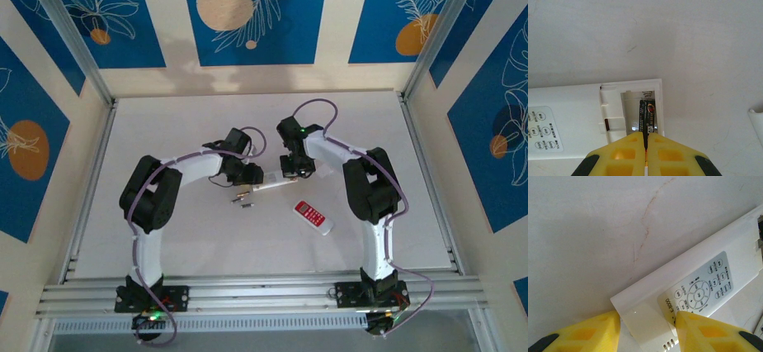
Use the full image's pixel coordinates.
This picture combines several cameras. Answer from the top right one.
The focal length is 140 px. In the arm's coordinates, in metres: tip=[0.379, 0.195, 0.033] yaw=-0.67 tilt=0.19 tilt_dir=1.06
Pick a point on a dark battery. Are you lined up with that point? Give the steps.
Dark battery: at (647, 109)
Spot straight below the gripper: (647, 133)
Gap right in the picture ≈ 0.001 m
Gap up in the picture ≈ 0.017 m
Picture right, in the arm's axes = (cos(yaw), sin(yaw)) = (cos(-0.67), sin(-0.67)) = (0.784, -0.621)
Picture up, in the arm's axes = (-sin(yaw), cos(yaw)) = (0.621, 0.784)
Move = gap right · picture right + gap up · picture up = 0.001 · (0.784, -0.621) + 0.017 · (0.621, 0.784) = (0.011, 0.013) m
Target = tip + move = (0.379, 0.195) + (0.011, 0.013) = (0.390, 0.208) m
Distance to move = √(0.011² + 0.013²) = 0.017 m
Lined up (within 0.02 m)? 0.017 < 0.02, so yes
